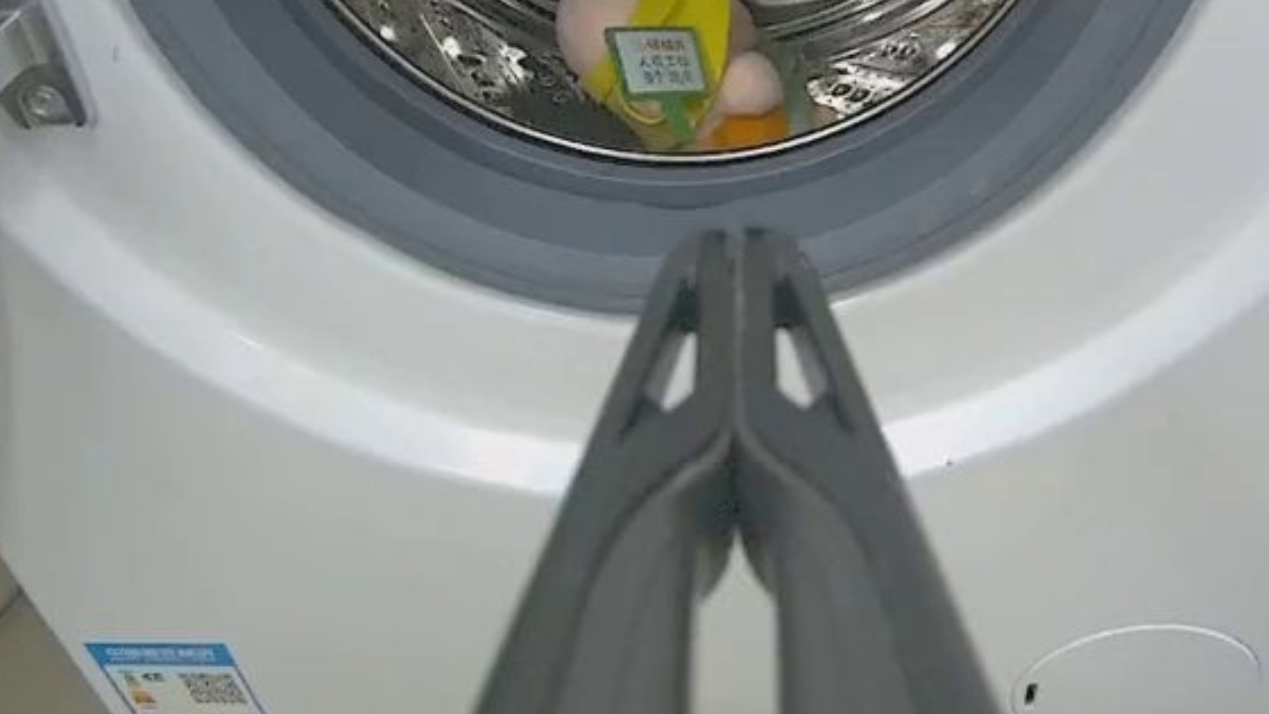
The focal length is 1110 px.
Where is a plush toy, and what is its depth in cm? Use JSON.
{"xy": [662, 41], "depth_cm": 52.4}
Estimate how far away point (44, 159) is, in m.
0.376
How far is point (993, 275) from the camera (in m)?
0.403
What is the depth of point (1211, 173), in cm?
37.4
